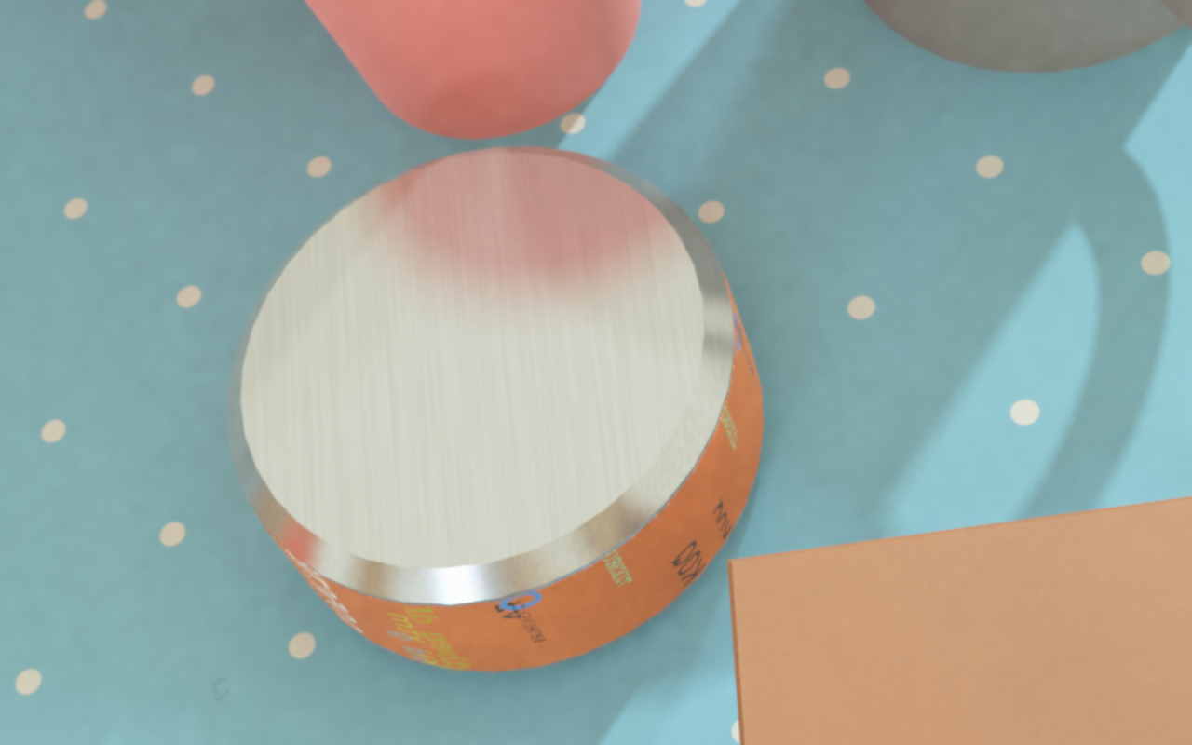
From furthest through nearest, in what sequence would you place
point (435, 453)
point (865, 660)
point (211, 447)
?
point (211, 447), point (435, 453), point (865, 660)

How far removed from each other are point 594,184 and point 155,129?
0.381 feet

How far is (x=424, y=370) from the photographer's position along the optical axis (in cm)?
38.0

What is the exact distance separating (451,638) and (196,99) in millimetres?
145

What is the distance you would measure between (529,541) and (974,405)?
83 millimetres

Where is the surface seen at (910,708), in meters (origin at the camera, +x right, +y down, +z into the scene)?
(0.042, 0.045, 0.318)

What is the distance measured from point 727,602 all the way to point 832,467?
1.14 inches

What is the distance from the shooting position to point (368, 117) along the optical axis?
0.455 metres

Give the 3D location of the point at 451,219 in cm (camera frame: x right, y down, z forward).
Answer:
(-2.4, -2.5, 39.4)

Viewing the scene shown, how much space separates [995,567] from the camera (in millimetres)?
325

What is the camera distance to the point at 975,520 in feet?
1.256

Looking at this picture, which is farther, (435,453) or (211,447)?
(211,447)

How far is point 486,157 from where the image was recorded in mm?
398

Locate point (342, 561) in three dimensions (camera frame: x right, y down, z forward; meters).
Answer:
(-0.039, 0.029, 0.367)

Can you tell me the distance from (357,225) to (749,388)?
0.072 metres

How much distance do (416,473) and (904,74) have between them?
4.89 inches

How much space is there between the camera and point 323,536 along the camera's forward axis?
1.210 ft

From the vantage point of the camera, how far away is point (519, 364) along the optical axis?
0.376m

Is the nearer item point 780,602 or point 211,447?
point 780,602

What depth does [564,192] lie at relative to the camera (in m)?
0.391

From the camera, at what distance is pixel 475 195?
1.296 ft

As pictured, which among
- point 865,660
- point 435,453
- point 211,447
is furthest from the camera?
point 211,447
